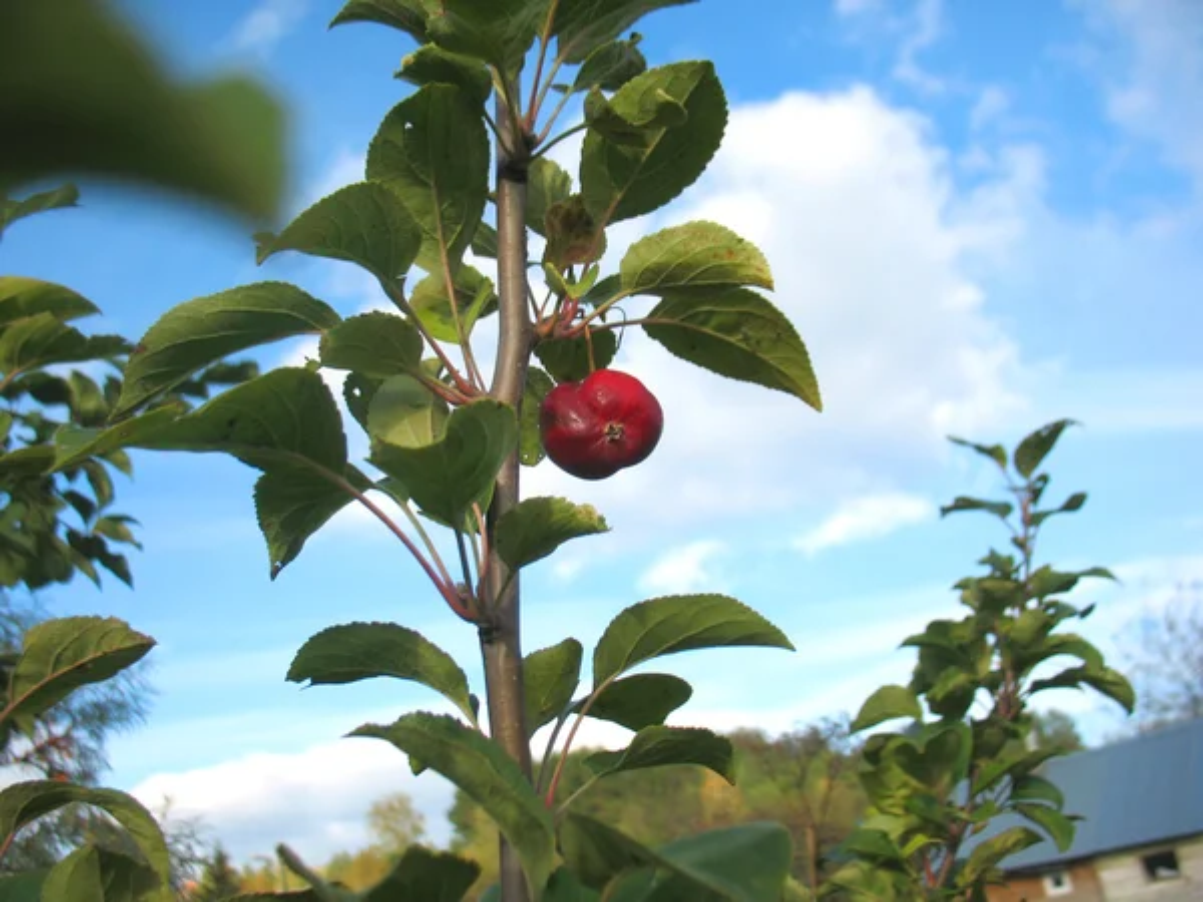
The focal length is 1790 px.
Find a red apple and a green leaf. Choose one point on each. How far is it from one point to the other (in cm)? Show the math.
Red apple: at (600, 423), depth ≈ 78.3 cm
Green leaf: at (217, 335), depth ≈ 74.9 cm
Offset in the image plane ≈ 16.4 cm
Depth offset = 78.3 − 74.9 = 3.4 cm
Total distance = √(offset in the image plane² + depth offset²) = √(16.4² + 3.4²) = 16.7 cm
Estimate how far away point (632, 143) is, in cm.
78.6
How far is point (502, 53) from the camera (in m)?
0.78
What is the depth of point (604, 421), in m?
0.78
